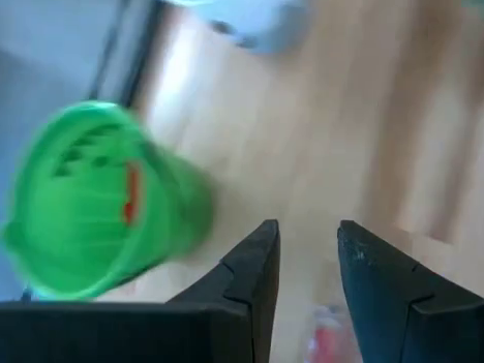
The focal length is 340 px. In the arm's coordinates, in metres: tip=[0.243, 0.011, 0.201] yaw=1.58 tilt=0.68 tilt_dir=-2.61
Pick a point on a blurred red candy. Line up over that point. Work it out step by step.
Blurred red candy: at (326, 337)
Spot straight below the gripper: (383, 250)
Offset right in the picture ≈ -0.055 m
Offset up in the picture ≈ -0.076 m
Picture right, in the arm's axes = (cos(yaw), sin(yaw)) = (cos(1.58), sin(1.58)) = (-0.009, 1.000)
Picture up, in the arm's axes = (-sin(yaw), cos(yaw)) = (-1.000, -0.009)
Move = offset right × picture right + offset up × picture up = -0.055 × (-0.009, 1.000) + (-0.076) × (-1.000, -0.009) = (0.076, -0.054) m
New position = tip + move = (0.243, 0.011) + (0.076, -0.054) = (0.319, -0.043) m
Length of the move = √(0.076² + (-0.054)²) = 0.093 m
Lined up already (within 0.02 m)? 0.093 ≥ 0.02, so no
